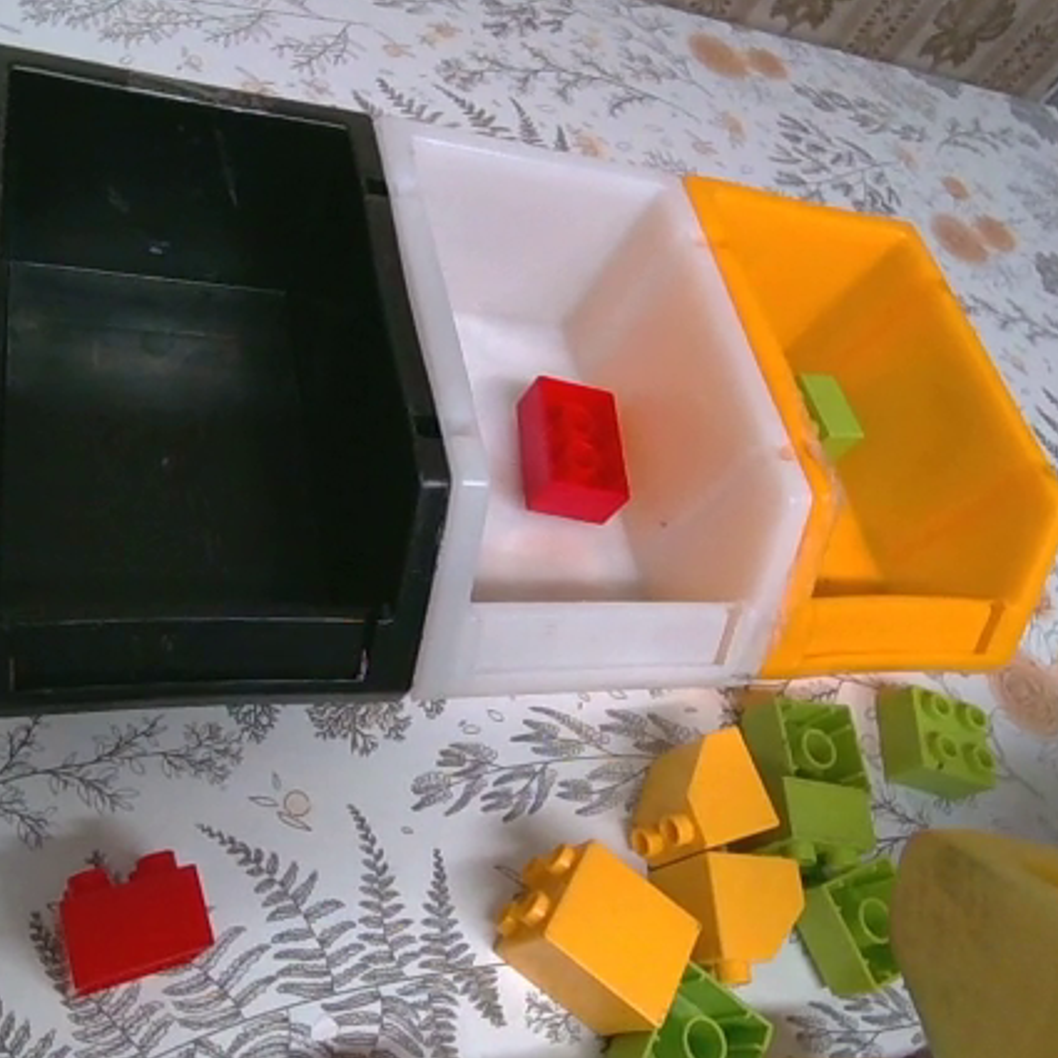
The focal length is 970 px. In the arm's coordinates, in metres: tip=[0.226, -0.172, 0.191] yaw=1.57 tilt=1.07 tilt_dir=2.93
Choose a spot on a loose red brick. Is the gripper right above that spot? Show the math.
Loose red brick: pixel (138, 922)
Where the gripper would land: (145, 1042)
Offset right in the image ≈ -0.009 m
Offset up in the image ≈ 0.021 m
Image right, in the arm's axes = (cos(yaw), sin(yaw)) = (cos(1.57), sin(1.57)) = (0.001, 1.000)
Image up, in the arm's axes = (-sin(yaw), cos(yaw)) = (-1.000, 0.001)
Move = offset right * image right + offset up * image up = -0.009 * (0.001, 1.000) + 0.021 * (-1.000, 0.001) = (-0.021, -0.009) m
Goal = tip + move = (0.226, -0.172) + (-0.021, -0.009) = (0.205, -0.181) m
Distance to move = sqrt((-0.021)^2 + (-0.009)^2) = 0.023 m
Lined up (within 0.02 m)? 0.023 >= 0.02, so no
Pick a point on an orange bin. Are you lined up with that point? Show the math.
Orange bin: pixel (944, 529)
Where the gripper would land: (145, 1042)
Offset right in the image ≈ 0.279 m
Offset up in the image ≈ 0.181 m
Image right, in the arm's axes = (cos(yaw), sin(yaw)) = (cos(1.57), sin(1.57)) = (0.001, 1.000)
Image up, in the arm's axes = (-sin(yaw), cos(yaw)) = (-1.000, 0.001)
Move = offset right * image right + offset up * image up = 0.279 * (0.001, 1.000) + 0.181 * (-1.000, 0.001) = (-0.181, 0.279) m
Goal = tip + move = (0.226, -0.172) + (-0.181, 0.279) = (0.045, 0.107) m
Distance to move = sqrt((-0.181)^2 + 0.279^2) = 0.333 m
Lined up (within 0.02 m)? 0.333 >= 0.02, so no
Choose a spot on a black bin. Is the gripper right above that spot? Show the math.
Black bin: pixel (187, 426)
Where the gripper would land: (145, 1042)
Offset right in the image ≈ -0.011 m, ignoring height (the point only appears right of the landing spot because of the viewpoint)
Offset up in the image ≈ 0.180 m
Image right, in the arm's axes = (cos(yaw), sin(yaw)) = (cos(1.57), sin(1.57)) = (0.001, 1.000)
Image up, in the arm's axes = (-sin(yaw), cos(yaw)) = (-1.000, 0.001)
Move = offset right * image right + offset up * image up = -0.011 * (0.001, 1.000) + 0.180 * (-1.000, 0.001) = (-0.180, -0.011) m
Goal = tip + move = (0.226, -0.172) + (-0.180, -0.011) = (0.046, -0.183) m
Distance to move = sqrt((-0.180)^2 + (-0.011)^2) = 0.180 m
Lined up (within 0.02 m)? 0.180 >= 0.02, so no
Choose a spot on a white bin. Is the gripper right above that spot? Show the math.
White bin: pixel (633, 302)
Where the gripper would land: (145, 1042)
Offset right in the image ≈ 0.143 m
Offset up in the image ≈ 0.248 m
Image right, in the arm's axes = (cos(yaw), sin(yaw)) = (cos(1.57), sin(1.57)) = (0.001, 1.000)
Image up, in the arm's axes = (-sin(yaw), cos(yaw)) = (-1.000, 0.001)
Move = offset right * image right + offset up * image up = 0.143 * (0.001, 1.000) + 0.248 * (-1.000, 0.001) = (-0.248, 0.143) m
Goal = tip + move = (0.226, -0.172) + (-0.248, 0.143) = (-0.022, -0.029) m
Distance to move = sqrt((-0.248)^2 + 0.143^2) = 0.286 m
Lined up (within 0.02 m)? 0.286 >= 0.02, so no
